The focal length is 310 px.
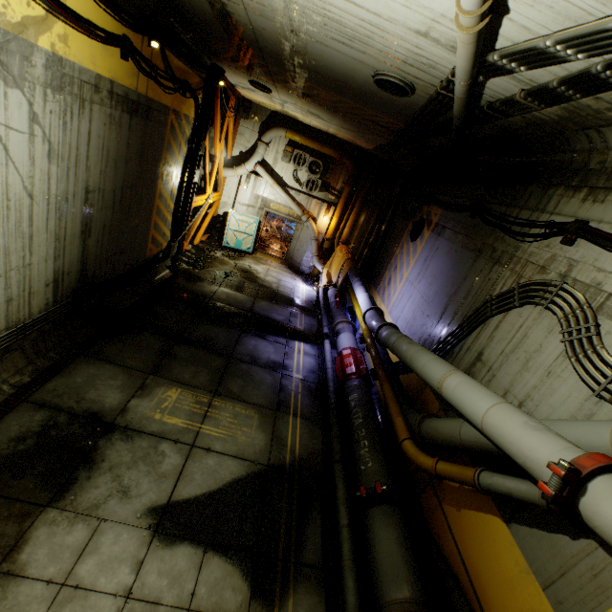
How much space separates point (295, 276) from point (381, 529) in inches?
513

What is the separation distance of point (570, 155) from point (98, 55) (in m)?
8.23

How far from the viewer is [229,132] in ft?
47.9

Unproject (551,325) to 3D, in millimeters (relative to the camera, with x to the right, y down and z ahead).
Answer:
(3635, 291, 4535)

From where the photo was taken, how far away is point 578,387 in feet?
12.8

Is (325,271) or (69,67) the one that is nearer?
(69,67)

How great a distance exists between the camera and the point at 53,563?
3.73 m

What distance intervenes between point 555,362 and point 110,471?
22.5 feet

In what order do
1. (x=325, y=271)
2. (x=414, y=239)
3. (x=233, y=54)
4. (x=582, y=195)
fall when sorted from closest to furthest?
(x=582, y=195) < (x=233, y=54) < (x=414, y=239) < (x=325, y=271)

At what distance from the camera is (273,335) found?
34.1 ft

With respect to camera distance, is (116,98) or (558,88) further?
(116,98)

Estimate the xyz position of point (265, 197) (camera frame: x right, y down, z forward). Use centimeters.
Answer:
(-219, -585, 1648)

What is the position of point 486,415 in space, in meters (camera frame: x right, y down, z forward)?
(2.12, 1.29, 3.60)

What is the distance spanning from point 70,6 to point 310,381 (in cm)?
865

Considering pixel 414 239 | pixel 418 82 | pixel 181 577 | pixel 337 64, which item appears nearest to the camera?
pixel 181 577

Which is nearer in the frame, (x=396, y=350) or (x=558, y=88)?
(x=558, y=88)

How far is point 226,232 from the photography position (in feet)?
53.7

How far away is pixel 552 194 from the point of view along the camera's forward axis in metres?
5.34

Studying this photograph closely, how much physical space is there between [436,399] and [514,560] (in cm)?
289

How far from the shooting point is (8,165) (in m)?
4.36

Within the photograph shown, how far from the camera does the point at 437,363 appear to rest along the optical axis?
4.95 m

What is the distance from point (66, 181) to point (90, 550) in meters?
5.84

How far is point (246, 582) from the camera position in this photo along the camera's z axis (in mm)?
4234
